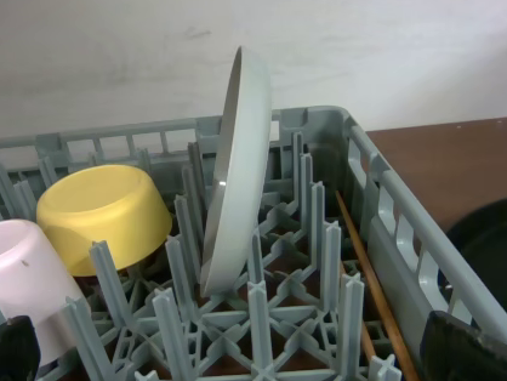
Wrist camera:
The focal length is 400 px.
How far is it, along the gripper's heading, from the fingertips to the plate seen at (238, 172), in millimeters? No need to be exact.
125 millimetres.
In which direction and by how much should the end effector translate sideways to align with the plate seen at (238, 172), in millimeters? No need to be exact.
3 millimetres to the right.
